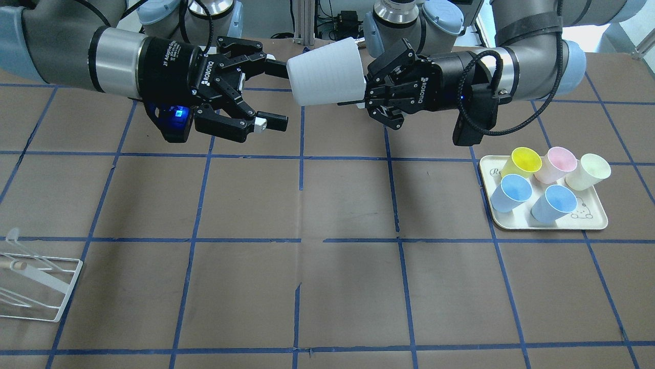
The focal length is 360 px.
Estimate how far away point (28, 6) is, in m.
0.430
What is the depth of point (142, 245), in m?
0.829
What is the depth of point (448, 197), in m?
0.931
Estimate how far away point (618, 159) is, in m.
1.014
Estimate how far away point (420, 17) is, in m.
0.928
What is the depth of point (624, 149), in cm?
103.9
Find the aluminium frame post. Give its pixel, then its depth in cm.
(304, 34), 116.0 cm
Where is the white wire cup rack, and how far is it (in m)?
(33, 286), 0.769 m
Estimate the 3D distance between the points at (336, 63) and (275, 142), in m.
0.595
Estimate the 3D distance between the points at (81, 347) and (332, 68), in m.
0.742
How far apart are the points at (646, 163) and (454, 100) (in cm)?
91.4
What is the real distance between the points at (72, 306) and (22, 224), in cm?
25.7
